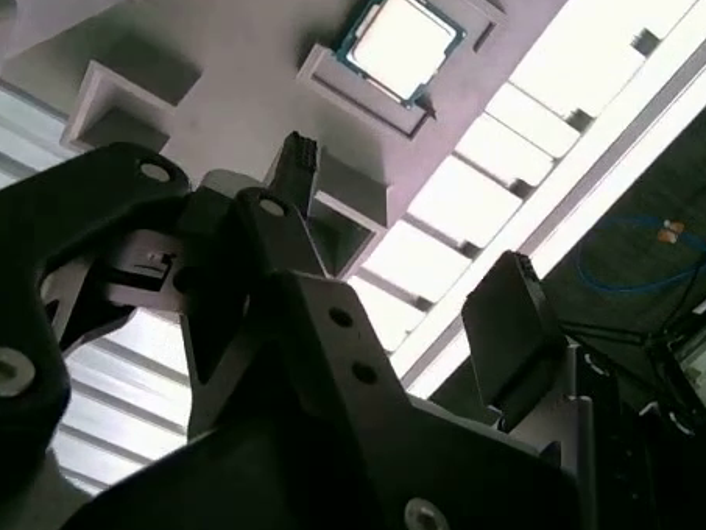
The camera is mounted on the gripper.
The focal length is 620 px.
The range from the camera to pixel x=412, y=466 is 7.1 centimetres.
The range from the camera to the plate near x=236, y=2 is 24.1 centimetres.
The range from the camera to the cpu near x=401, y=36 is 23.4 centimetres.
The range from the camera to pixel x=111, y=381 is 36.2 centimetres.
